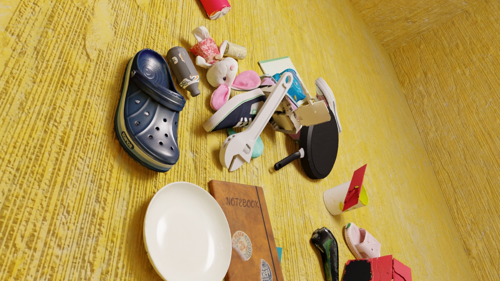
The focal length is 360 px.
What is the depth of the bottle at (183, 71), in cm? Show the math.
Edge pixels: (173, 47), (197, 95)
True size parallel to the image plane ~ 11.6 cm
Apparent size = sqrt((197 - 173)**2 + (95 - 47)**2) = 54 px
Depth = focal length * true size / apparent size = 360 * 11.6 / 54 = 77.3 cm
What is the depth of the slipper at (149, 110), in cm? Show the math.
Edge pixels: (156, 51), (143, 166)
True size parallel to the image plane ~ 20.1 cm
Apparent size = sqrt((156 - 143)**2 + (166 - 51)**2) = 116 px
Depth = focal length * true size / apparent size = 360 * 20.1 / 116 = 62.4 cm
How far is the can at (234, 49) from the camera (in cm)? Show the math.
Edge pixels: (225, 48), (247, 54)
True size parallel to the image plane ~ 6.2 cm
Apparent size = sqrt((247 - 225)**2 + (54 - 48)**2) = 23 px
Depth = focal length * true size / apparent size = 360 * 6.2 / 23 = 97.0 cm
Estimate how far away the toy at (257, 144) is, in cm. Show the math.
Edge pixels: (229, 128), (258, 157)
True size parallel to the image plane ~ 9.8 cm
Apparent size = sqrt((258 - 229)**2 + (157 - 128)**2) = 41 px
Depth = focal length * true size / apparent size = 360 * 9.8 / 41 = 86.0 cm
